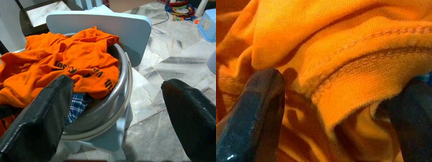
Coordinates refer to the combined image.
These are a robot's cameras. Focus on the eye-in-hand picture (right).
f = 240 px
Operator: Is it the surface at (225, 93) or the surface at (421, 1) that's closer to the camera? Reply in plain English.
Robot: It's the surface at (421, 1).
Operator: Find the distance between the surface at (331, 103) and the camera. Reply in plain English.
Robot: It's about 8.9 cm away.
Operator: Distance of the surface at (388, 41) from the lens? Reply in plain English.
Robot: Depth: 7.7 cm.
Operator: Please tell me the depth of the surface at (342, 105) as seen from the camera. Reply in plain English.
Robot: Approximately 8.6 cm.
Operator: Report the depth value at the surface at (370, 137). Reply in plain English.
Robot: It's 9.4 cm away.
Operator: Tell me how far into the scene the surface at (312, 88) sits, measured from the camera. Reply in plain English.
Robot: It's 9.3 cm away.
